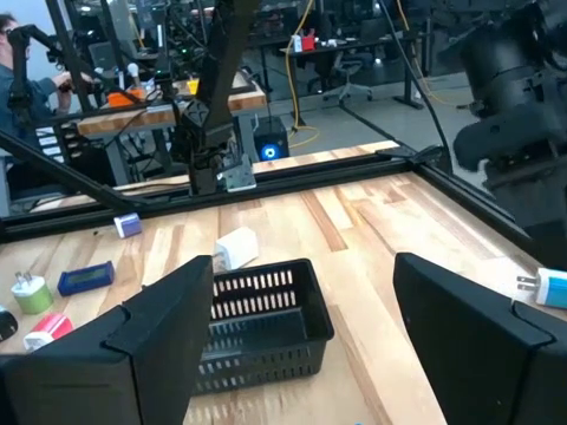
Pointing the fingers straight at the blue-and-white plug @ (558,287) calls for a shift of 0.25m to the right and 0.13m down.
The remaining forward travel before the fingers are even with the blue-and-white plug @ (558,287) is 0.21m.
